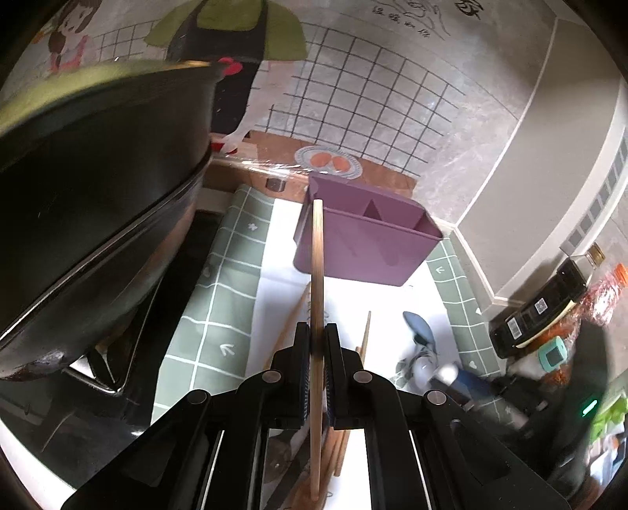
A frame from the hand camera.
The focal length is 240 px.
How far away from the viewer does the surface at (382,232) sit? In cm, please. 27.0 cm
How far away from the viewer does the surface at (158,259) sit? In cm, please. 11.7 cm
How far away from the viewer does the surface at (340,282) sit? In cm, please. 32.5 cm
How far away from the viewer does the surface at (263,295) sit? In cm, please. 27.0 cm
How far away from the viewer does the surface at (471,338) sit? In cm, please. 32.3 cm
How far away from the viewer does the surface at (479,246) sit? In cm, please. 39.3 cm
